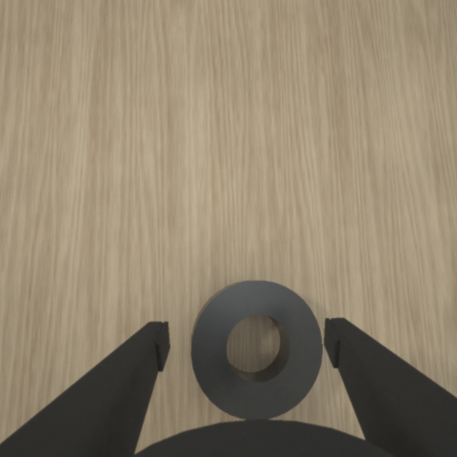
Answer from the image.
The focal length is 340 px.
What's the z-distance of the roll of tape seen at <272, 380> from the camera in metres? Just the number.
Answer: 0.164
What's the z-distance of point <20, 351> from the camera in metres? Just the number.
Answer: 0.166
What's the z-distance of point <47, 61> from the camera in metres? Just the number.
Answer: 0.192
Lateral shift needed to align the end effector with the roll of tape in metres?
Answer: right: 0.013
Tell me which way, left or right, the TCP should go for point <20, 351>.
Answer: left
